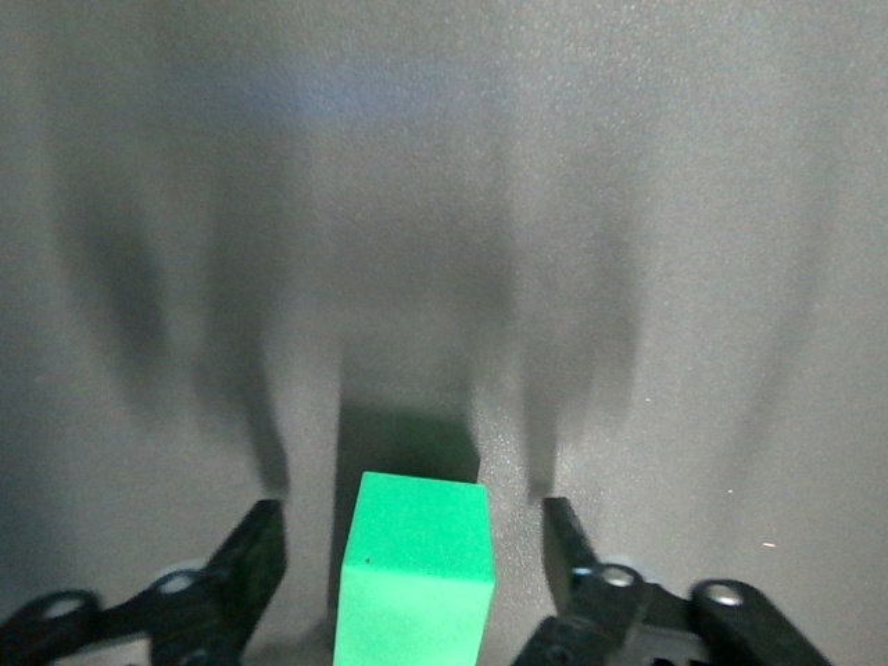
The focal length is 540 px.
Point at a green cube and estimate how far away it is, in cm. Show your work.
Location: (418, 568)
Opposite edges: (343, 567), (494, 581)
Size in pixels = sqrt((494 - 343)**2 + (581 - 567)**2) = 152 px
Actual size ~ 3.4 cm
Depth = focal length * actual size / size in pixels = 540 * 3.4 / 152 = 12.1 cm
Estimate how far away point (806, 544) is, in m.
0.169
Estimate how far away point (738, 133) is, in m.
0.130
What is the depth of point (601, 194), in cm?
13.5
